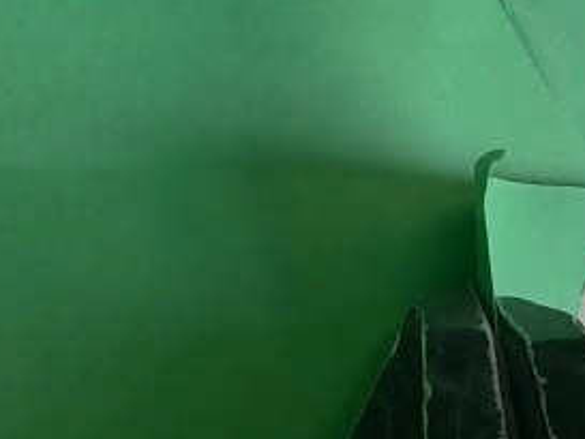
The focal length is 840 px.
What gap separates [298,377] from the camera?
9.1cm

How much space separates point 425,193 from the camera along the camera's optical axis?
109 millimetres

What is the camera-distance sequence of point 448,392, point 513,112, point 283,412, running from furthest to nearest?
point 513,112 > point 283,412 > point 448,392

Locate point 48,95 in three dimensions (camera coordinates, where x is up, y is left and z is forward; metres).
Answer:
(0.012, 0.023, 0.086)

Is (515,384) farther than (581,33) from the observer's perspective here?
No

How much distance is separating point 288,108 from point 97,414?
4.1 cm

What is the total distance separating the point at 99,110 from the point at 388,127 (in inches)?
1.51

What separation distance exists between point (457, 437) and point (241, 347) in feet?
0.103

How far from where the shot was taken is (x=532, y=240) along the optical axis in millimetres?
111

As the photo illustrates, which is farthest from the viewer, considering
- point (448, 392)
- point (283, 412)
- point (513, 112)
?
point (513, 112)

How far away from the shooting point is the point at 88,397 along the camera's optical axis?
8.2 cm

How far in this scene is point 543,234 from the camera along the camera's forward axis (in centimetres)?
11.3

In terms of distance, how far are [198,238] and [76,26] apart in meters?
0.025

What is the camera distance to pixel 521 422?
68 millimetres

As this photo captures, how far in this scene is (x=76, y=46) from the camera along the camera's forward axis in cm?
8.8

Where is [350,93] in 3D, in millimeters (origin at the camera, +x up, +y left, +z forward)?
(16, -8, 107)

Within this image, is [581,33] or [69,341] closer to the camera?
[69,341]

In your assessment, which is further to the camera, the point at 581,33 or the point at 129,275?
the point at 581,33

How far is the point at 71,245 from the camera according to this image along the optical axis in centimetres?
8.4

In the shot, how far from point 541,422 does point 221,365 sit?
0.115 ft

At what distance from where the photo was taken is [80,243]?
8.5 cm

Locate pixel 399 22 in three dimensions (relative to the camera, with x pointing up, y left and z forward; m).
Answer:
(0.028, -0.015, 0.116)
